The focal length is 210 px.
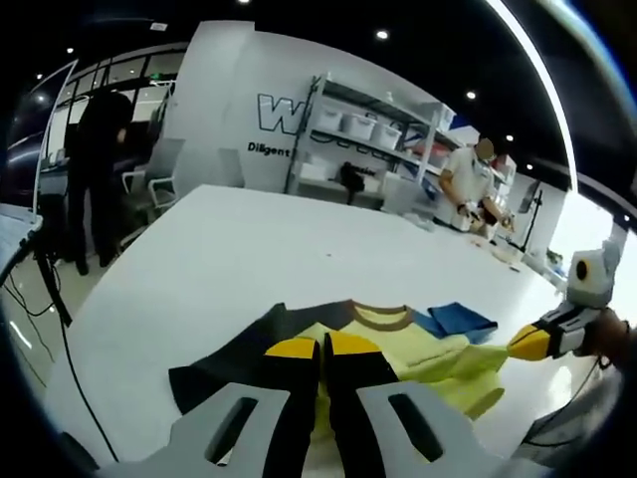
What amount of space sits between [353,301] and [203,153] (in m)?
2.38

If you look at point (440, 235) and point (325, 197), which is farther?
point (325, 197)

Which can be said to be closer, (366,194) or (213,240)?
(213,240)

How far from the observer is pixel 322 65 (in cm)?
205.0

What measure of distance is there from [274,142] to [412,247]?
7.246 feet

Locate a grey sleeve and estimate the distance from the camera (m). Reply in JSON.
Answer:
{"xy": [234, 363], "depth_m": 0.191}

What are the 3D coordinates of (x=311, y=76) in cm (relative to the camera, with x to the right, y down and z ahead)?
(-15.9, -205.4, 209.2)

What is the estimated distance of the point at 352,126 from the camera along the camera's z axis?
197.1 centimetres

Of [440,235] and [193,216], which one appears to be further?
[440,235]

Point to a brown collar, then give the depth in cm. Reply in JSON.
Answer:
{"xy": [383, 317], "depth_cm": 34.9}

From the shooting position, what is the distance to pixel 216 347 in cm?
21.5

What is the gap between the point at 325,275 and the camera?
442mm

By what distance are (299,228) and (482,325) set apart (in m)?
0.58

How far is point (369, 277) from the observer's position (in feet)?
1.56

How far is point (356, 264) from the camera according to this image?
52.7 centimetres

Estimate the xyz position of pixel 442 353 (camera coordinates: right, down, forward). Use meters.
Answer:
(0.194, 0.187, 0.268)

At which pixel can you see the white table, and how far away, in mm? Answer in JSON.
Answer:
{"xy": [248, 249], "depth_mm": 460}

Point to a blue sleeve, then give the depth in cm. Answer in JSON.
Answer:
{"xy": [459, 319], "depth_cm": 37.1}

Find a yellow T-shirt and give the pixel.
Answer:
(438,360)

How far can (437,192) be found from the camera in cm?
325.4

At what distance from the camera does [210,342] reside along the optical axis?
21.9cm

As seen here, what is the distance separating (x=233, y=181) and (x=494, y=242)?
8.159 feet
